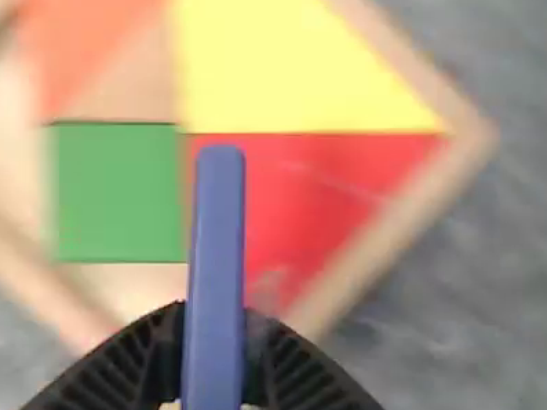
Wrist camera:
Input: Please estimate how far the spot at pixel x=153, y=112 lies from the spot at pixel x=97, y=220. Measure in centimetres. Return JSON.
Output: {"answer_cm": 3.2}
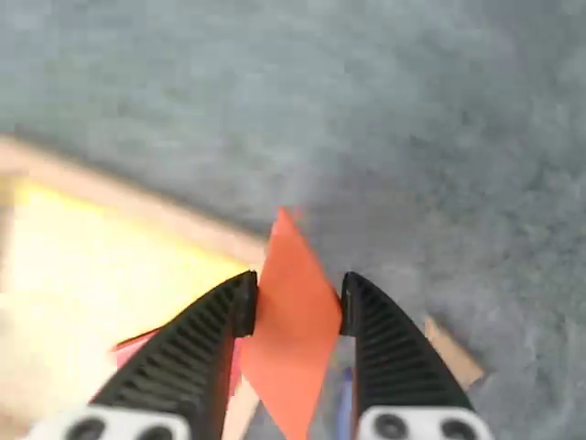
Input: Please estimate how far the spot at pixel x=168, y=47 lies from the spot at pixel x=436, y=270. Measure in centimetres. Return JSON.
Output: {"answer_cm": 12.5}
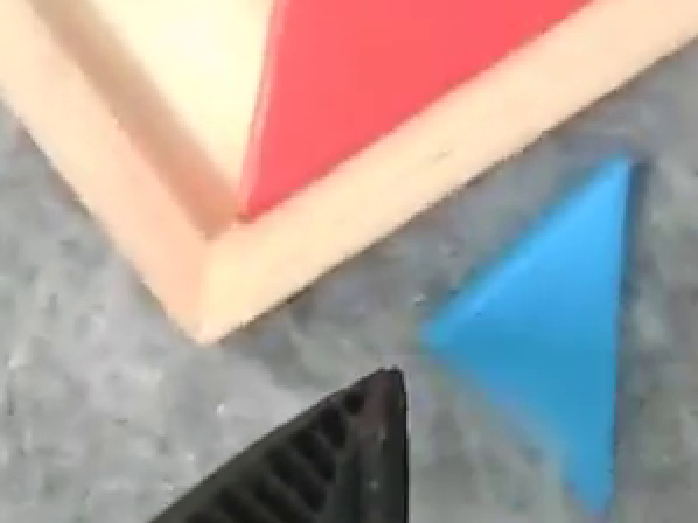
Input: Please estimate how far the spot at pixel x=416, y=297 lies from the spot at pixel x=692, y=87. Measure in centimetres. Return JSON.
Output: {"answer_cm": 4.5}
